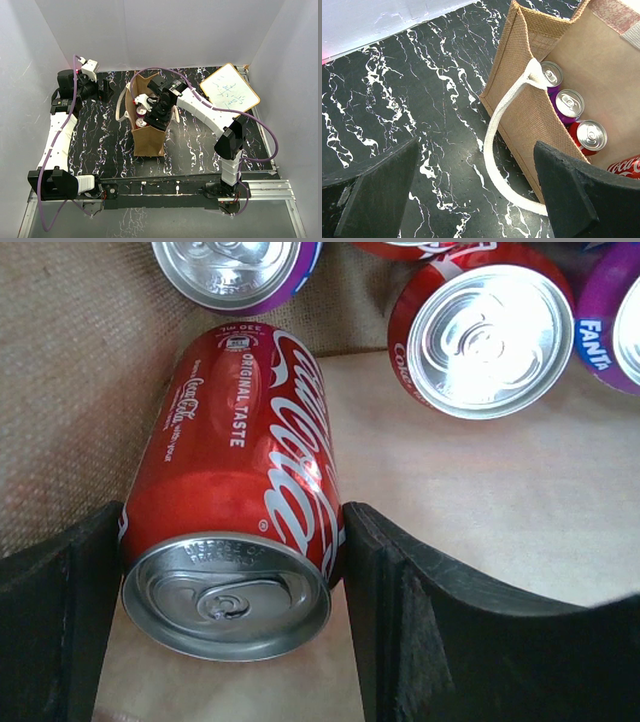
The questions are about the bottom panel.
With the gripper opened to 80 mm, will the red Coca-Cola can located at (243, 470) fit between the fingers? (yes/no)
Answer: Yes
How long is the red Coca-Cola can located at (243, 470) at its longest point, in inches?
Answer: ~4.5 in
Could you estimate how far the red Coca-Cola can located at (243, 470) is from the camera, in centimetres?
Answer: ~11.5 cm
